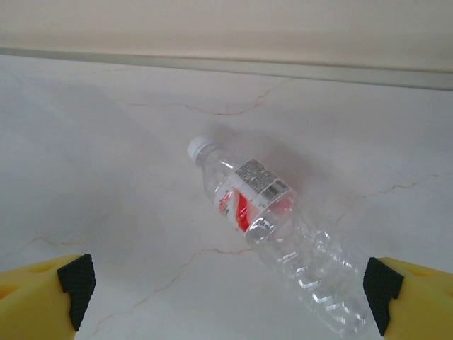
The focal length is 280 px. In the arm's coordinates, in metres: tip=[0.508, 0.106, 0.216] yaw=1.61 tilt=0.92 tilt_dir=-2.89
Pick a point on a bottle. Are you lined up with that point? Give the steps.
Bottle: at (308, 258)
Going straight down, the gripper lands at: (281, 285)
Error right in the picture ≈ 0.028 m
Error up in the picture ≈ 0.024 m
Picture right, in the arm's axes = (cos(yaw), sin(yaw)) = (cos(1.61), sin(1.61)) = (-0.039, 0.999)
Picture up, in the arm's axes = (-sin(yaw), cos(yaw)) = (-0.999, -0.039)
Move = error right * picture right + error up * picture up = 0.028 * (-0.039, 0.999) + 0.024 * (-0.999, -0.039) = (-0.025, 0.027) m
Goal = tip + move = (0.508, 0.106) + (-0.025, 0.027) = (0.483, 0.133) m
Length of the move = sqrt((-0.025)^2 + 0.027^2) = 0.037 m
Lined up (within 0.02 m)? 0.037 >= 0.02, so no
